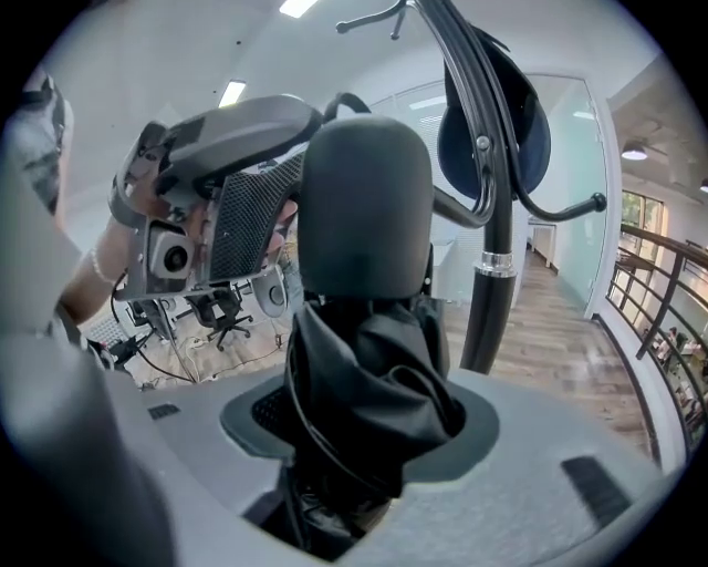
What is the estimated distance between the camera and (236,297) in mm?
1695

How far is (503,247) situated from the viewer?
0.138m

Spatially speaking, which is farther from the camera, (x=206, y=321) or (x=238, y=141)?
(x=206, y=321)

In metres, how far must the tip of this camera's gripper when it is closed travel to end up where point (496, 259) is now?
0.175

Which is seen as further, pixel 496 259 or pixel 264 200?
pixel 496 259

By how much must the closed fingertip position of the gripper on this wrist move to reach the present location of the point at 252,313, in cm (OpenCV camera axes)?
(-162.0, 49.1, 220.5)

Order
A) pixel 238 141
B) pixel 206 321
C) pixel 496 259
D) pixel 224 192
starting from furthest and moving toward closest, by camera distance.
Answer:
pixel 206 321, pixel 496 259, pixel 224 192, pixel 238 141

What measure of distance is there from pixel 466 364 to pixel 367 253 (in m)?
0.252

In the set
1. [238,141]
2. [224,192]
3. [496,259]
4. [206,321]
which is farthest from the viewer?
[206,321]

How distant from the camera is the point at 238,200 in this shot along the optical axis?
95 mm

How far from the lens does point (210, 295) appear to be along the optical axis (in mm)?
1385

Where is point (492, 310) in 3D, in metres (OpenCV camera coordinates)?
(0.159, 0.037, 0.162)

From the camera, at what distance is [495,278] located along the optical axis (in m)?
0.149

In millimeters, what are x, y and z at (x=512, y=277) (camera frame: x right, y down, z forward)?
(166, -2, 139)

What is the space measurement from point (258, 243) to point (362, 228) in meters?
0.079

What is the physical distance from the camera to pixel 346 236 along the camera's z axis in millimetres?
69

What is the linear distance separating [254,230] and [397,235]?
95mm

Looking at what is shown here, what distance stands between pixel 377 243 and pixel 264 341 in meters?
2.046

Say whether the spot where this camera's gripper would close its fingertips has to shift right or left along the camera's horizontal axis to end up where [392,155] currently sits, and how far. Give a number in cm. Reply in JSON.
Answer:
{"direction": "right", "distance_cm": 2.1}

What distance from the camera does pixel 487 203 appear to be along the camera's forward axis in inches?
4.59

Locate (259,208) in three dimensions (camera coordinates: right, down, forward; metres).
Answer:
(-0.067, -0.048, 0.099)

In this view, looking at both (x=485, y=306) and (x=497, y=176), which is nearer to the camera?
(x=497, y=176)

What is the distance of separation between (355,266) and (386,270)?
0.044 feet

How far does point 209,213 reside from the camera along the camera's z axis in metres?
0.097

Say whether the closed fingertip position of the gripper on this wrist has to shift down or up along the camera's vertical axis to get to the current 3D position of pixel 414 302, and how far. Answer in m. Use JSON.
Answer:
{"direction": "up", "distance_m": 0.041}

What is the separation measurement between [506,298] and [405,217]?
6.90 inches

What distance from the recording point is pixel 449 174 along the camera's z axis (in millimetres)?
174
